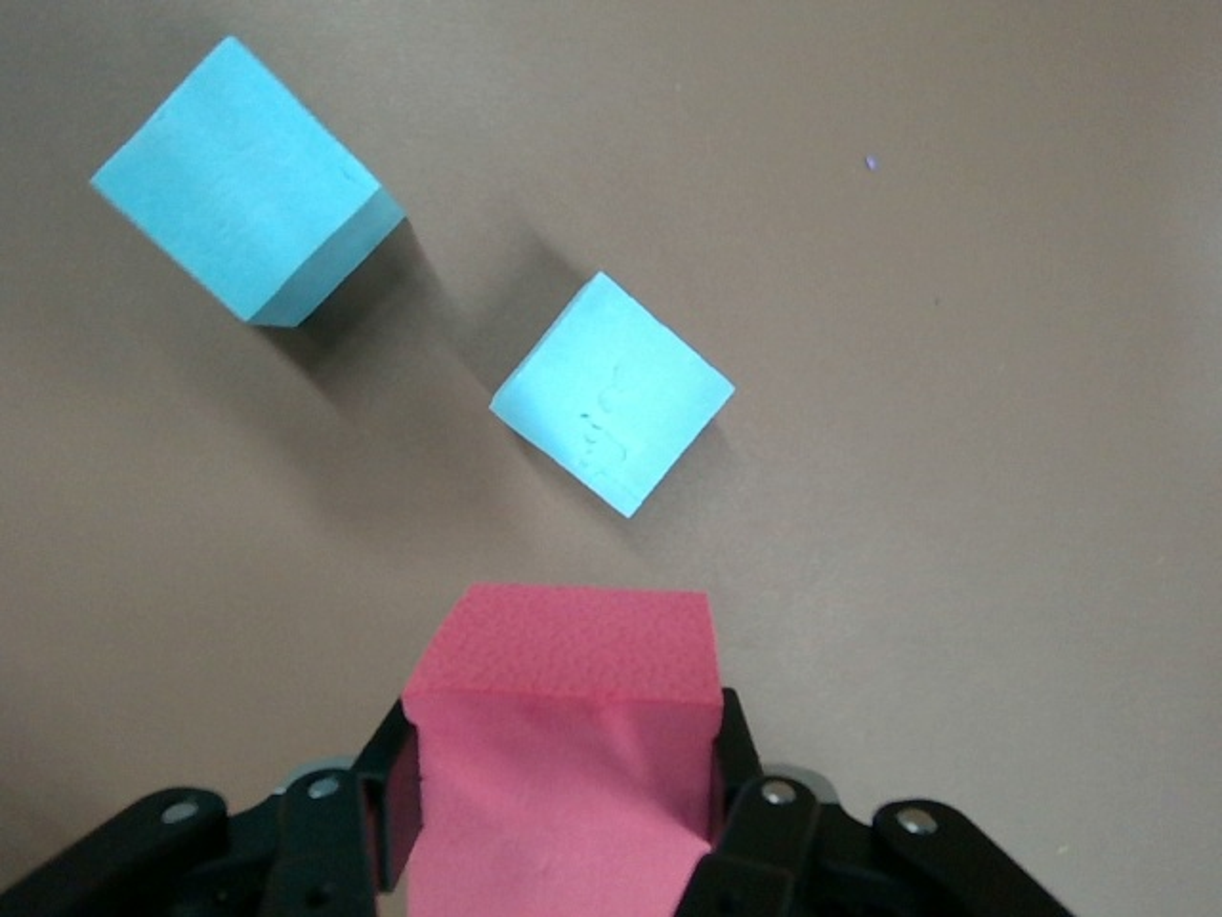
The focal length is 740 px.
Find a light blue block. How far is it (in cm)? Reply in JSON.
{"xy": [235, 180], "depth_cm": 22.1}
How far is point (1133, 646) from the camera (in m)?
0.367
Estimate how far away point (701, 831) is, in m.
0.136
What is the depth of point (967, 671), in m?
0.356
